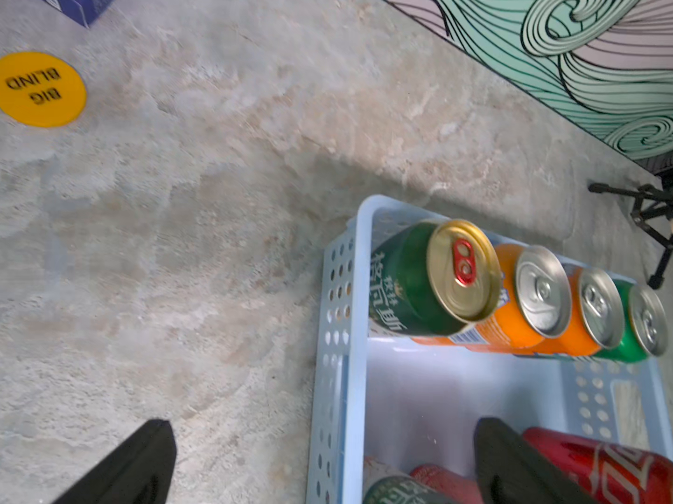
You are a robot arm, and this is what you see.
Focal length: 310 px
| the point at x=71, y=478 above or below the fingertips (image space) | Below |
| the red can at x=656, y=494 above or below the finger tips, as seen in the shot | Below |
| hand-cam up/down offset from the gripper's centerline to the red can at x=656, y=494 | 0.15 m down |
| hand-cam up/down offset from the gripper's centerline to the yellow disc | 0.09 m up |
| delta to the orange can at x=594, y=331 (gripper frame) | 0.19 m right, 0.05 m down, 0.11 m forward |
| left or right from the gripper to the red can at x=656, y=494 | Right |
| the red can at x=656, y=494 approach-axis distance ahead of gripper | 0.06 m |
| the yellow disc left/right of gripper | Left |
